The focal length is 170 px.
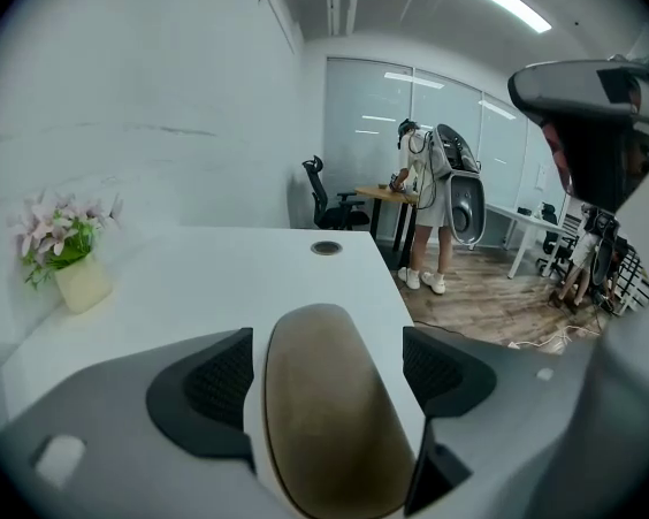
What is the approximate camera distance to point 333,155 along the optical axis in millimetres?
1820

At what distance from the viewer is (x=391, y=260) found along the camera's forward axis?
1.808 m

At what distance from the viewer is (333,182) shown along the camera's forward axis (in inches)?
77.76

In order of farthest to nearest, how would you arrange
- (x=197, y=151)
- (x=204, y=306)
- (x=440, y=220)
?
(x=440, y=220), (x=197, y=151), (x=204, y=306)

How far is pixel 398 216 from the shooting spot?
6.824 ft

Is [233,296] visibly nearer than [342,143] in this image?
Yes

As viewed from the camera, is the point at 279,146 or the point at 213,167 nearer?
the point at 213,167

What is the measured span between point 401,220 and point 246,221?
5.649 feet

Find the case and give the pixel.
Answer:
(333, 419)

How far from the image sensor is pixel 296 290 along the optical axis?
0.799 feet

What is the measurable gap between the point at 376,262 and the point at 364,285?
0.248 ft

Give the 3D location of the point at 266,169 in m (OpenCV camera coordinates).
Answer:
(-0.391, -0.595, 1.043)

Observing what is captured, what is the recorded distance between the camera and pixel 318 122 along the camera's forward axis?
5.274 ft

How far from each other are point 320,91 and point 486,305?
106.70 inches

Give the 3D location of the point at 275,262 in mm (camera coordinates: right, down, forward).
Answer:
(-87, 7, 303)

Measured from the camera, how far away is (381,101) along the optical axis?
1.479 m

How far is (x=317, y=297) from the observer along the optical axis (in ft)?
0.766

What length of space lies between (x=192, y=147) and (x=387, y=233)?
2.179m
